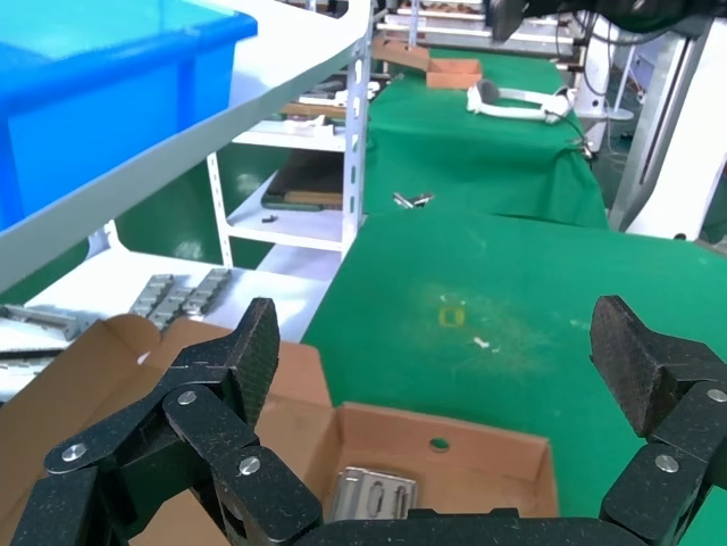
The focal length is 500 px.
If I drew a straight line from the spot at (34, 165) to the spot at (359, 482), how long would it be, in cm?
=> 31.1 cm
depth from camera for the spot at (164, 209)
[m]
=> 2.356 m
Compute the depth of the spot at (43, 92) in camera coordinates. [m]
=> 0.186 m
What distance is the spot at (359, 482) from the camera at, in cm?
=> 39.4 cm
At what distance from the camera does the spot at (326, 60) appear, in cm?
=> 49.6 cm
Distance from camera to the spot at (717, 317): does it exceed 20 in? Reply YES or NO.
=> YES
